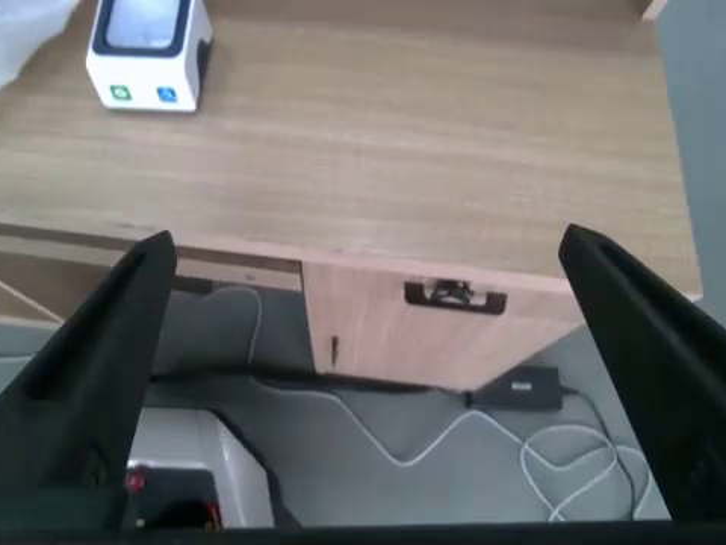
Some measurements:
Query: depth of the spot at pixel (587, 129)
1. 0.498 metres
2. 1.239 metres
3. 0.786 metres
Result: 1. 0.498 metres
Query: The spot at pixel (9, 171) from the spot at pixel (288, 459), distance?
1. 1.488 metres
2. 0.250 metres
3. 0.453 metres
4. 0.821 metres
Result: 4. 0.821 metres
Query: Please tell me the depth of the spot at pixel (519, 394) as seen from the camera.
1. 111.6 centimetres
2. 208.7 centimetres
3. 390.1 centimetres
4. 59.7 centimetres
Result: 1. 111.6 centimetres
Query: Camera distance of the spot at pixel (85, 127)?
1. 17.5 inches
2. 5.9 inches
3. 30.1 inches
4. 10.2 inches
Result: 1. 17.5 inches
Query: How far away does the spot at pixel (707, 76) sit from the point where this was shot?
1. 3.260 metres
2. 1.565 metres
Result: 2. 1.565 metres
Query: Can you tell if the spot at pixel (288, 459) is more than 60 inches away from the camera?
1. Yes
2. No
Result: 2. No
